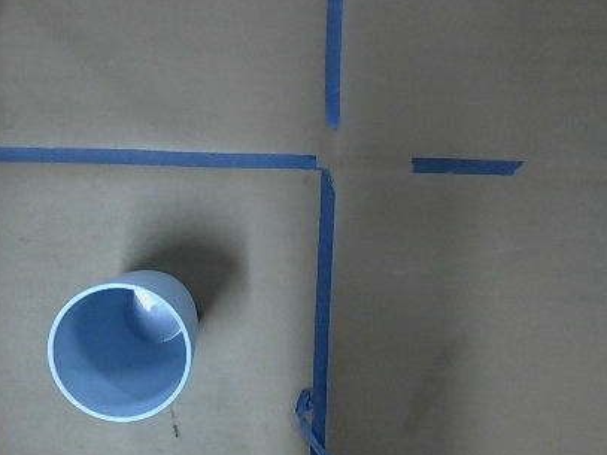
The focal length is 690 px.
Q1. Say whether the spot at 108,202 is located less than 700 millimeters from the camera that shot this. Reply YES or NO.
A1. YES

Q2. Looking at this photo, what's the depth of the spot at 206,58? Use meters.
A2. 0.455 meters

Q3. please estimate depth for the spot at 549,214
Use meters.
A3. 0.473 meters

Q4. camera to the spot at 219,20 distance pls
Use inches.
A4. 17.8 inches

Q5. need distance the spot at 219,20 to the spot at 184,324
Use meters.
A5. 0.202 meters

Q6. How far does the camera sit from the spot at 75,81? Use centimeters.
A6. 45.5 centimeters

